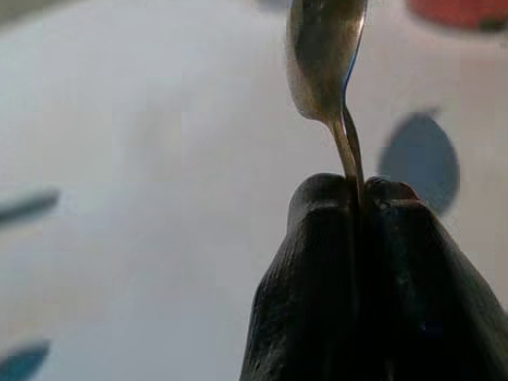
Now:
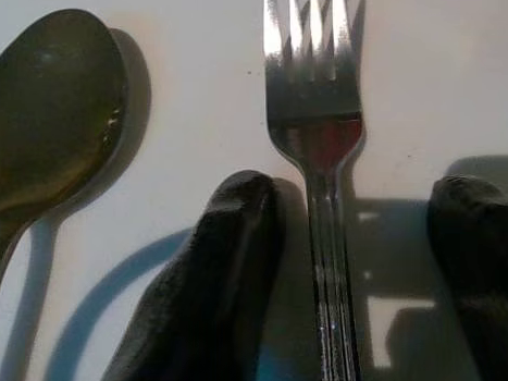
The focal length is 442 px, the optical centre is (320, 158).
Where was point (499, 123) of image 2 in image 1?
out of view
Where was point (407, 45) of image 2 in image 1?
out of view
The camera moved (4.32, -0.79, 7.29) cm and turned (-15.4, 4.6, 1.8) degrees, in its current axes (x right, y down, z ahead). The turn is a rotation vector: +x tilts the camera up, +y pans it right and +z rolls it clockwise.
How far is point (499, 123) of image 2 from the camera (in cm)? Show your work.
Same point in image 1: out of view, so can't triangulate
Depth by eye ~ 11.3 cm
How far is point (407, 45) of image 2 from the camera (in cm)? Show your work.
Same point in image 1: out of view, so can't triangulate
Depth by eye ~ 12.5 cm
